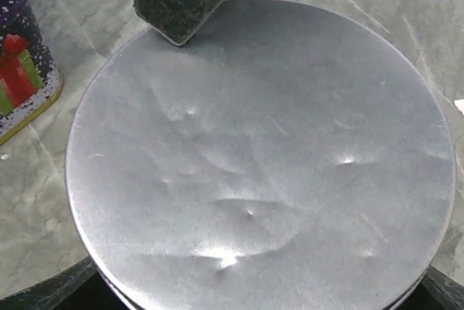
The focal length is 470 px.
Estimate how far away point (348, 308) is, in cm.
8.6
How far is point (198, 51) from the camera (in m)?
0.106
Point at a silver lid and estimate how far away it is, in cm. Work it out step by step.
Pixel: (260, 173)
Opposite edges: (84, 243), (440, 113)
Size in the image = √((440 - 84)² + (243 - 113)²) = 379 px
True size ≈ 7.8 cm
Distance = focal length × true size / size in the image = 470 × 7.8 / 379 = 9.7 cm
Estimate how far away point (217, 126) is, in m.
0.099
